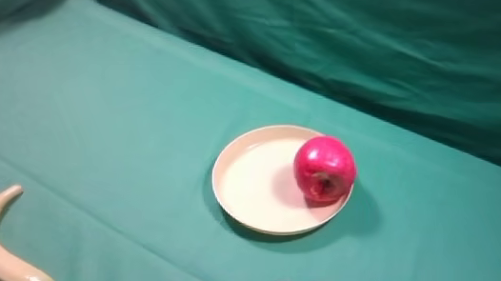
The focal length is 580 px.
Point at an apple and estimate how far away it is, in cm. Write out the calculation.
Position in the image: (324, 164)
Edge pixels: (309, 139), (338, 197)
Size in pixels = √((338 - 309)² + (197 - 139)²) = 65 px
Physical size ≈ 7.7 cm
Distance = focal length · physical size / size in pixels = 580 · 7.7 / 65 = 68.7 cm
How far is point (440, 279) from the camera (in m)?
0.643
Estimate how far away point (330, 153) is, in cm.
66.7
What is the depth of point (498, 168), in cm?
77.1
